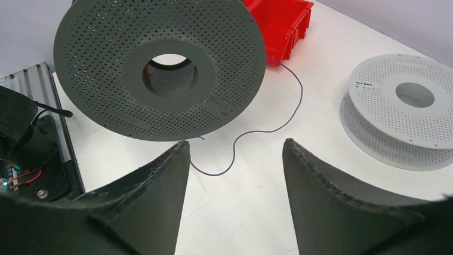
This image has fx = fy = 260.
Q1. Straight-line distance, gripper fingertips to the spool at pixel <416, 108>? Round it.
A1. 0.35 m.

